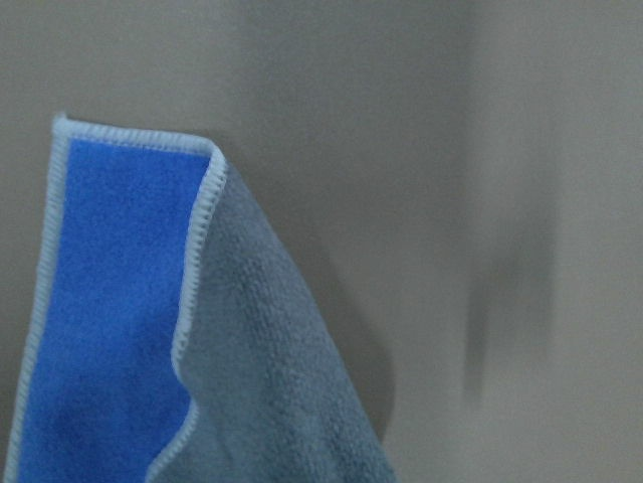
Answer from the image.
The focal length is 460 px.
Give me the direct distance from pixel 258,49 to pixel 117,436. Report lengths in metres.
They're about 0.152 m apart.
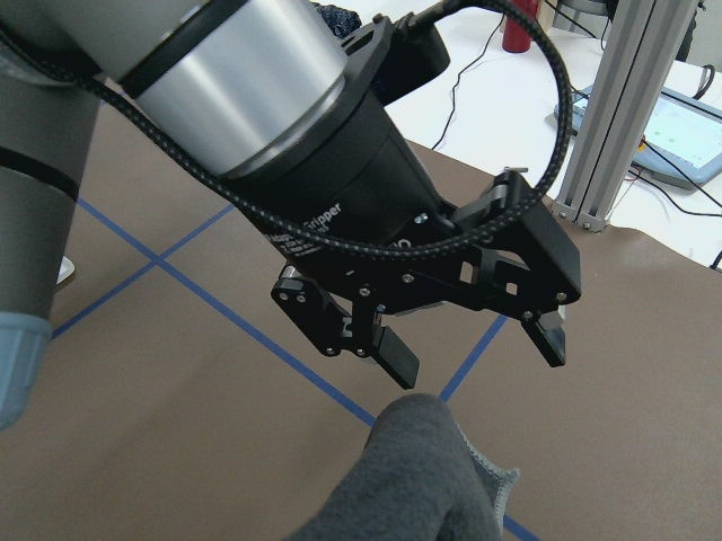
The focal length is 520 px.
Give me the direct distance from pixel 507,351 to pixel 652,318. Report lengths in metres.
They're about 0.172 m apart.
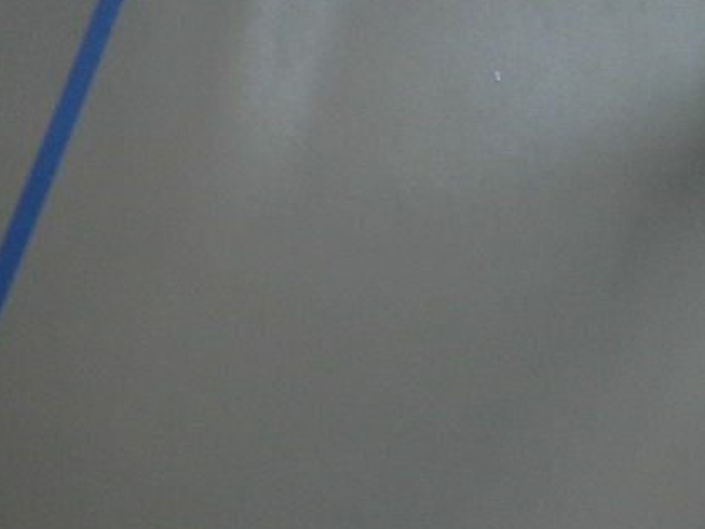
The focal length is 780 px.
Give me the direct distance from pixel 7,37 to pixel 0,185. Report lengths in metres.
They're about 0.065 m apart.
